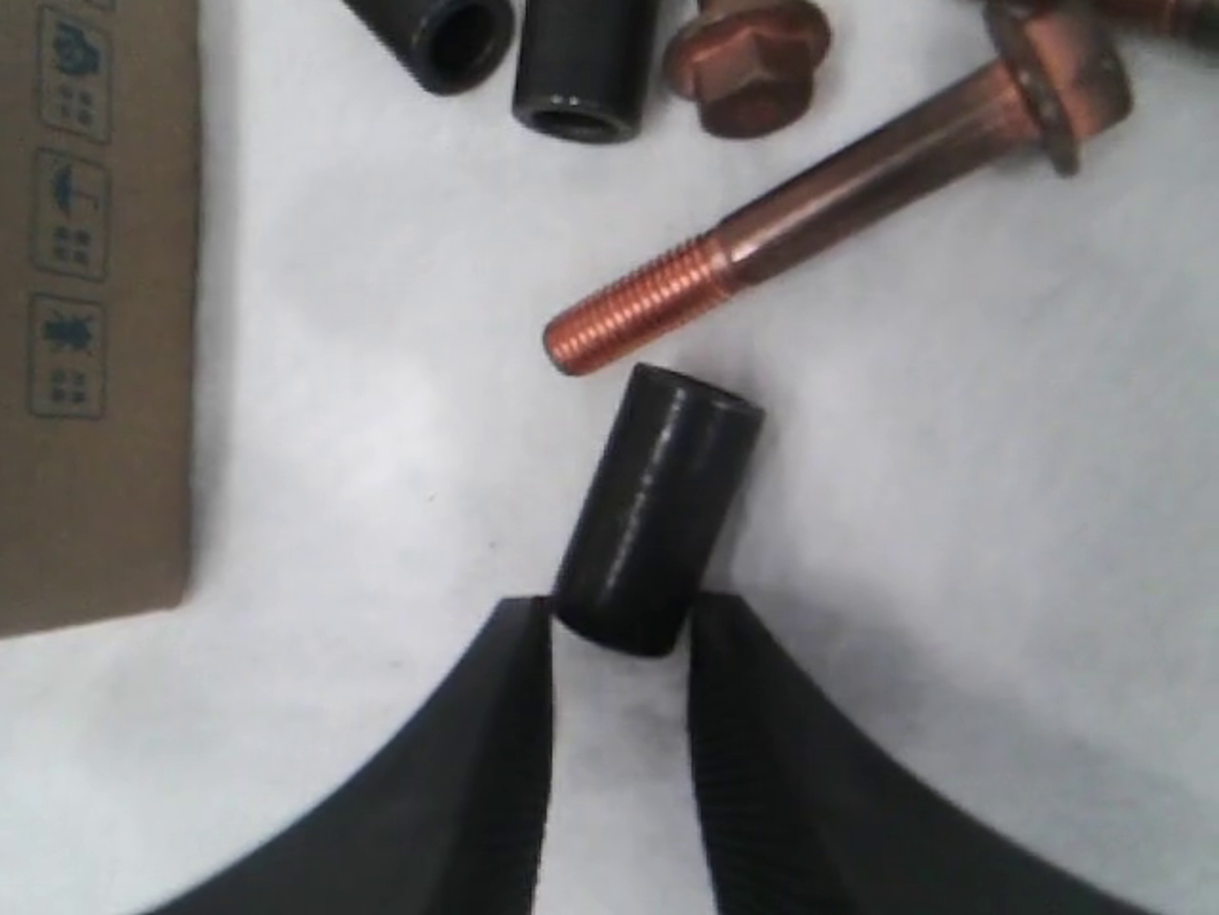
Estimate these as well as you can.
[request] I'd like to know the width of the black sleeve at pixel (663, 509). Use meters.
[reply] 0.018 meters.
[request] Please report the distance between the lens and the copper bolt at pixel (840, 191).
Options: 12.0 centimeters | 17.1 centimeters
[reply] 12.0 centimeters
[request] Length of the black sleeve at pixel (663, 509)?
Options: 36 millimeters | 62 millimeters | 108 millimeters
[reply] 36 millimeters
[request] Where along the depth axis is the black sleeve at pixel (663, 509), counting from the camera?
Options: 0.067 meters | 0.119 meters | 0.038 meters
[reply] 0.119 meters
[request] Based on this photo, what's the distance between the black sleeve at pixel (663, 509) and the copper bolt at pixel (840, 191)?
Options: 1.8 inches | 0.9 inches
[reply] 1.8 inches
